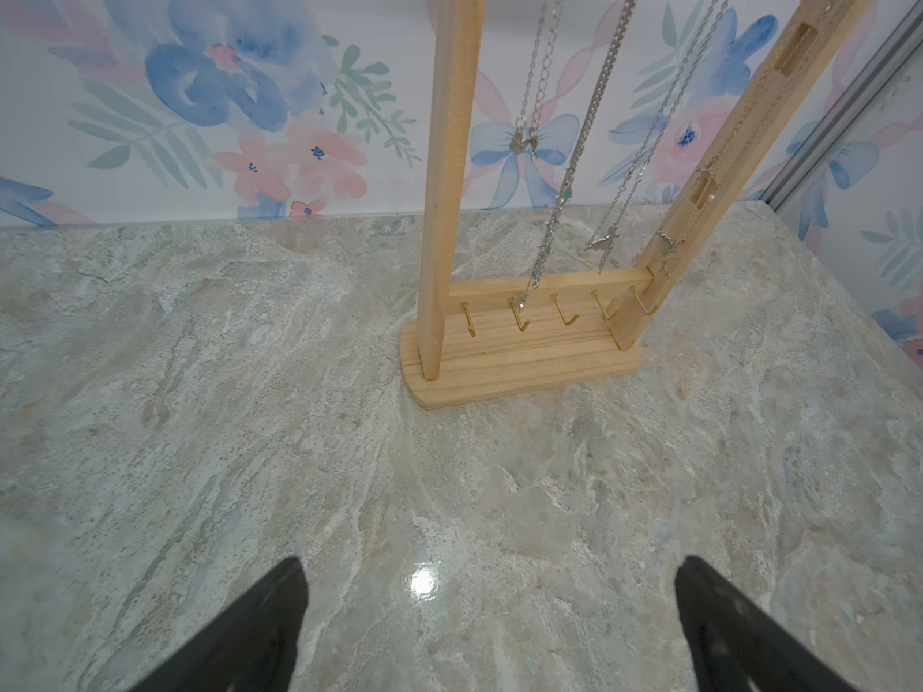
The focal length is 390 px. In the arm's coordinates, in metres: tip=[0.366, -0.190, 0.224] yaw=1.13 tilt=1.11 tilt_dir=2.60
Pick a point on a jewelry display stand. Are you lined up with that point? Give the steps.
Jewelry display stand: at (496, 339)
Where the gripper would land, going straight down: (435, 626)
Error right in the picture ≈ 0.040 m
Error up in the picture ≈ 0.221 m
Picture right, in the arm's axes = (cos(yaw), sin(yaw)) = (cos(1.13), sin(1.13)) = (0.427, 0.904)
Picture up, in the arm's axes = (-sin(yaw), cos(yaw)) = (-0.904, 0.427)
Move = error right · picture right + error up · picture up = 0.040 · (0.427, 0.904) + 0.221 · (-0.904, 0.427) = (-0.183, 0.131) m
New position = tip + move = (0.366, -0.190) + (-0.183, 0.131) = (0.183, -0.059) m
Length of the move = √((-0.183)² + 0.131²) = 0.225 m
Lined up (within 0.02 m)? 0.225 ≥ 0.02, so no
